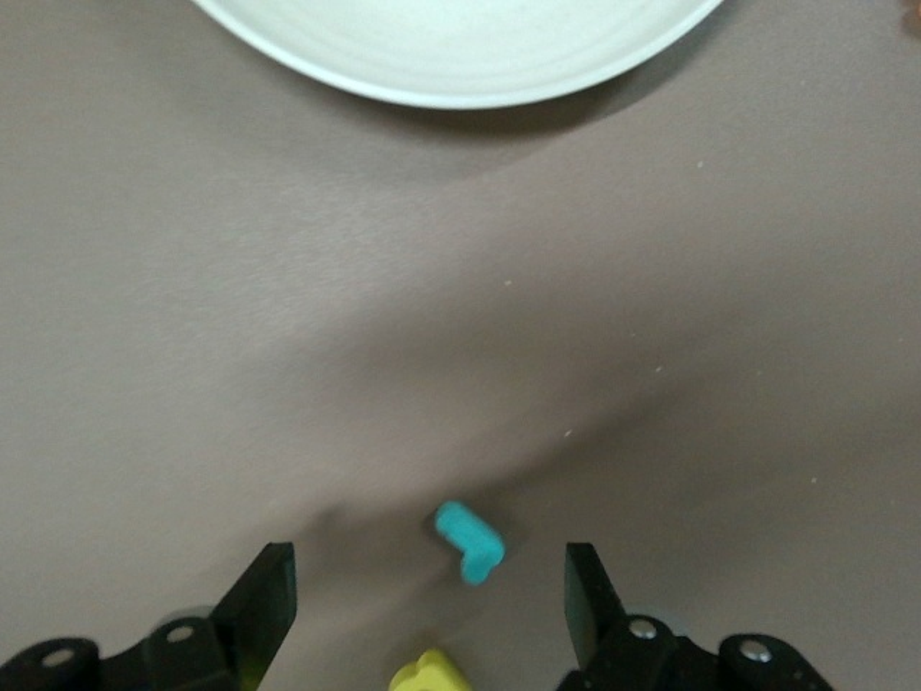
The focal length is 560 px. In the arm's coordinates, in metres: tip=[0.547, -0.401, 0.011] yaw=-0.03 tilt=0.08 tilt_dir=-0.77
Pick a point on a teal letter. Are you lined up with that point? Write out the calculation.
Teal letter: pixel (468, 540)
Where the gripper would land: (430, 528)
Offset right in the picture ≈ 0.013 m
Offset up in the picture ≈ -0.001 m
Picture right, in the arm's axes = (cos(yaw), sin(yaw)) = (cos(-0.03), sin(-0.03)) = (1.000, -0.030)
Picture up, in the arm's axes = (-sin(yaw), cos(yaw)) = (0.030, 1.000)
Move = offset right × picture right + offset up × picture up = 0.013 × (1.000, -0.030) + (-0.001) × (0.030, 1.000) = (0.013, -0.001) m
Goal = tip + move = (0.547, -0.401) + (0.013, -0.001) = (0.560, -0.402) m
Length of the move = √(0.013² + (-0.001)²) = 0.013 m
Lined up (within 0.02 m)? 0.013 < 0.02, so yes
